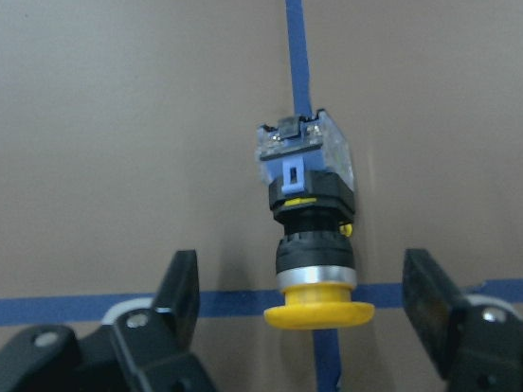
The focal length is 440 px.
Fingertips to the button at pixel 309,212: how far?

Approx. 21 millimeters

